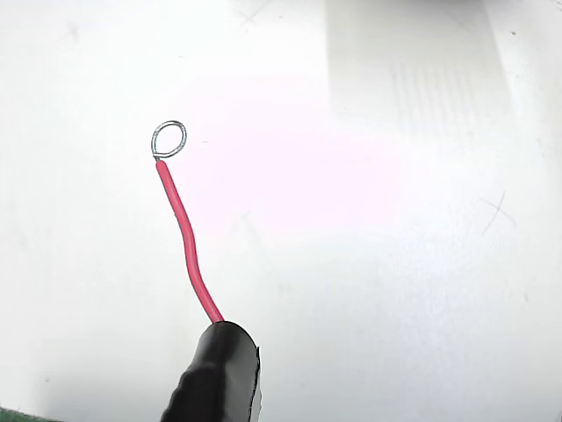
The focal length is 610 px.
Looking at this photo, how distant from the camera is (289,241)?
258mm

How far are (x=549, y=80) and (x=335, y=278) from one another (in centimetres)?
15.6

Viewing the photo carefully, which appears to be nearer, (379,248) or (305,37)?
(379,248)

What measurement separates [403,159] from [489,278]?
6.7cm

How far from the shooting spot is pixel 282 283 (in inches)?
9.85

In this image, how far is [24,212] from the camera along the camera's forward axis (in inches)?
10.79

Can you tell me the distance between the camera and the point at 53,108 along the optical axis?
0.983ft

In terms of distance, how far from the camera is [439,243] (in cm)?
25.2

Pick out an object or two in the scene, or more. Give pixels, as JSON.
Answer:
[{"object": "black sleeve", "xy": [215, 379]}, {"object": "ring terminal", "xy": [169, 137]}, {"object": "red wire", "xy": [186, 242]}]

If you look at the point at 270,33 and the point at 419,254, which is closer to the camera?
the point at 419,254

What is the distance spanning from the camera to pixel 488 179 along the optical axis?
26.4cm

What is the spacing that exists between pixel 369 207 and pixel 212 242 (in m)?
0.069

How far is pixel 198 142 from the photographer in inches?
11.11

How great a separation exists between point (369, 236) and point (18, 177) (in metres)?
0.179

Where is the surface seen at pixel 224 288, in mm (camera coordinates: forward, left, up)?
(251, 31, -32)

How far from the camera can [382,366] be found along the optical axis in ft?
0.762

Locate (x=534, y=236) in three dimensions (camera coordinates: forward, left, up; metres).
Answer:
(0.251, -0.105, -0.010)
